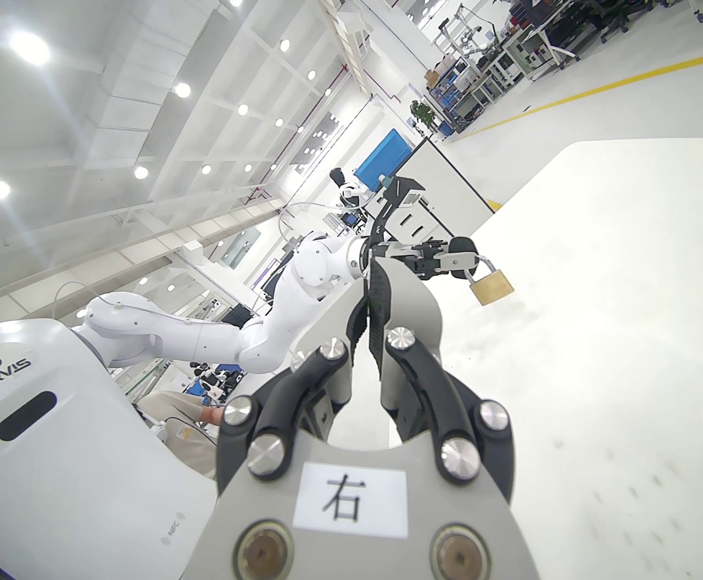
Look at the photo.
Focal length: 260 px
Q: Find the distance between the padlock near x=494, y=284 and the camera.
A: 36.2 cm
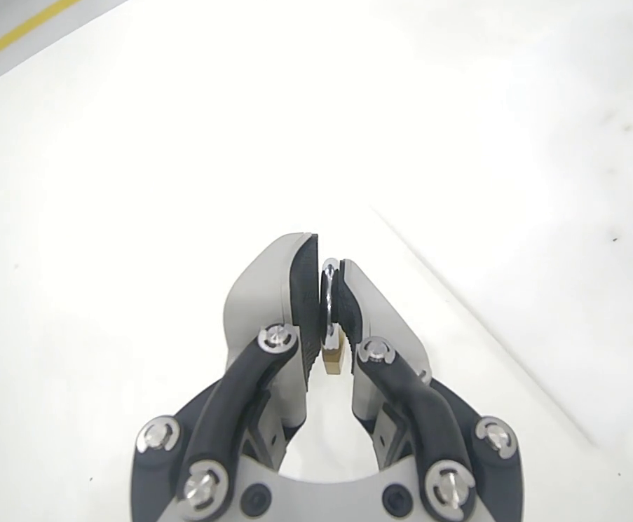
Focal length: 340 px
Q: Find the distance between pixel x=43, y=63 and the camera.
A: 27.0 cm
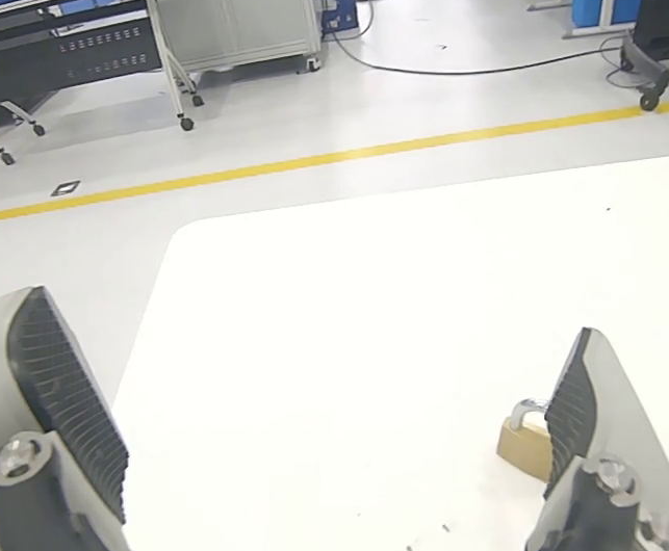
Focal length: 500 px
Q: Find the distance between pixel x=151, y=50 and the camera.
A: 270.8 cm
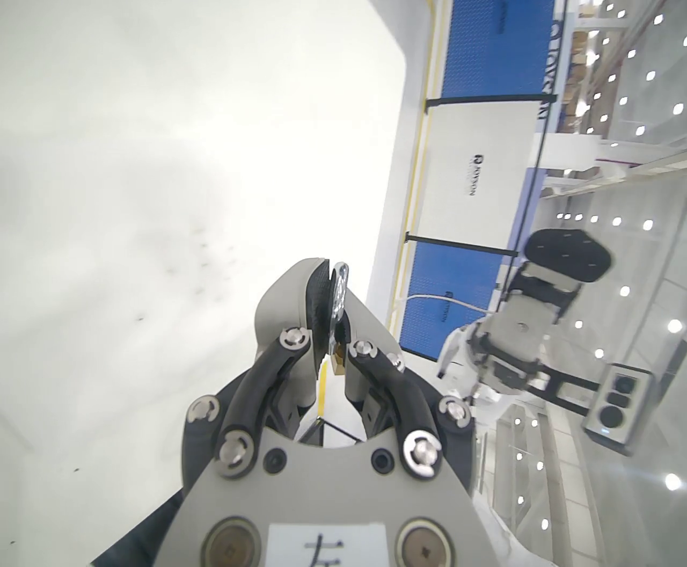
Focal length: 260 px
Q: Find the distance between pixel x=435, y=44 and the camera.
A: 237.4 cm
